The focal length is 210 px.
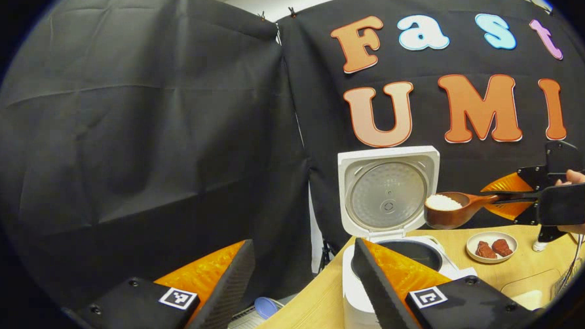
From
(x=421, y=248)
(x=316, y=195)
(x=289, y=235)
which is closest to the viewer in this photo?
(x=421, y=248)

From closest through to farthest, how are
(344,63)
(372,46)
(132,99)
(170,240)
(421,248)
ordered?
(421,248) < (132,99) < (170,240) < (372,46) < (344,63)

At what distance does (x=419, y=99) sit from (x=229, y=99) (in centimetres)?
77.5

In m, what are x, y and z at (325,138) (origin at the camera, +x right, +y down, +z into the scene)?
(0.172, -0.154, 1.081)

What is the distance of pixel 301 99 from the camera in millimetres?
1101

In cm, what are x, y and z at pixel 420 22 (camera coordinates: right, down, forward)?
(57.0, -72.3, 59.9)

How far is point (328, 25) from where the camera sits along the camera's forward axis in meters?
0.917

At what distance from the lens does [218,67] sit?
741 mm

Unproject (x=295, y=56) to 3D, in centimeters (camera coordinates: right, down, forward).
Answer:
(1.0, -71.3, 107.6)

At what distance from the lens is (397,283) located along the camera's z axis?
0.262ft

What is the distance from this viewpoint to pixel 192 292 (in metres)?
0.073

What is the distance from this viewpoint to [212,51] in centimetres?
71.7

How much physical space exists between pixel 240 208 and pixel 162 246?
1.149ft

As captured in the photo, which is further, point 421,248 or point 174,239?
point 174,239

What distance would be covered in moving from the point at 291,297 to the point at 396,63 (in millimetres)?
1611

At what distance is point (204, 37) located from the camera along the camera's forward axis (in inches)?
26.49

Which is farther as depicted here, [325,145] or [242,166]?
[325,145]

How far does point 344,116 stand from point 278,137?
353 millimetres

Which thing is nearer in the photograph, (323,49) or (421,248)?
(421,248)

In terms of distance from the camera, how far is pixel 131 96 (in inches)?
18.06

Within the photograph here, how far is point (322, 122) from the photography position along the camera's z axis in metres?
1.069

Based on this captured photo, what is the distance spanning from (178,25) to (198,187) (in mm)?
722

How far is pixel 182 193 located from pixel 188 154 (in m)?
0.139
